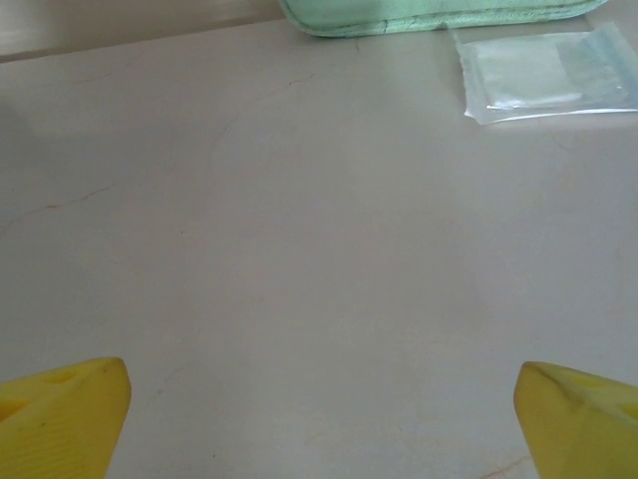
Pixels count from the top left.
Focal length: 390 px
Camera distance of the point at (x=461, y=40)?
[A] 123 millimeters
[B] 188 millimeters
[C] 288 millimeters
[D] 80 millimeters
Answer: [C]
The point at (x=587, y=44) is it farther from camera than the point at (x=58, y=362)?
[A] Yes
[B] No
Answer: [A]
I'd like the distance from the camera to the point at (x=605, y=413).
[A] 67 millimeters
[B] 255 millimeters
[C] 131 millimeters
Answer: [A]
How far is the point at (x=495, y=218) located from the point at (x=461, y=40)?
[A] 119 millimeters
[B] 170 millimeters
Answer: [B]
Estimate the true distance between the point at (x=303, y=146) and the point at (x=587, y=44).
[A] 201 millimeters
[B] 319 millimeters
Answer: [A]
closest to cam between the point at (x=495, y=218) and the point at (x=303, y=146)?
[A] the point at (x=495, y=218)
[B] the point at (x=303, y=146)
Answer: [A]
